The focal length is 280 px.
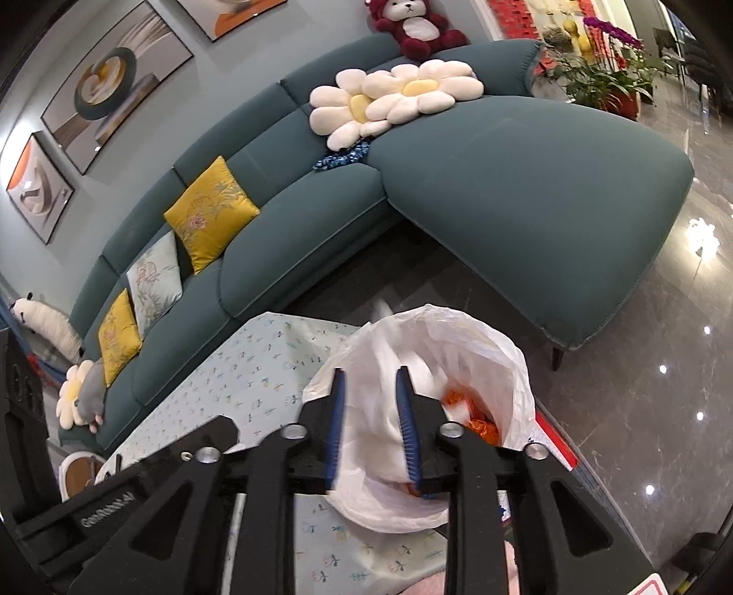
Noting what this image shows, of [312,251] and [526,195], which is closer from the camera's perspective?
[526,195]

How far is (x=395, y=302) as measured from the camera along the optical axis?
1.02m

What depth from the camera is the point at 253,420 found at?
399 millimetres

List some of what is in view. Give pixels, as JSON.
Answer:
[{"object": "glossy marble floor", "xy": [650, 403]}]

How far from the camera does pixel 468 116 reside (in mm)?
731

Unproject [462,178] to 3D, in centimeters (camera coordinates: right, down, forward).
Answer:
(21.1, -28.8, 56.3)

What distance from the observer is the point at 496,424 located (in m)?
0.35

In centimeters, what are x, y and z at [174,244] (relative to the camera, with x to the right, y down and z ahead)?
(-96.2, -31.4, 115.1)

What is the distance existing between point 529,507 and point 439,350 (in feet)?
1.05

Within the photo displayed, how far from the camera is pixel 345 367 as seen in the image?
36.4 centimetres

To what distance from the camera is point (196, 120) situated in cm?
106.8

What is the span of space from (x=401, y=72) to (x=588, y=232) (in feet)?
3.94

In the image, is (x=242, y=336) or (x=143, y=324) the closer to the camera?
(x=242, y=336)

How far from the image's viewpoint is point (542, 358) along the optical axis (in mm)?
643

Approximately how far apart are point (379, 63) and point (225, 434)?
1692 millimetres

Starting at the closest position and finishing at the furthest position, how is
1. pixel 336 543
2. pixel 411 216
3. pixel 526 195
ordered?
pixel 336 543, pixel 526 195, pixel 411 216

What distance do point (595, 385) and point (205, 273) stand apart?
143.5 centimetres

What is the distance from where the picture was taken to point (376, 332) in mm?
361
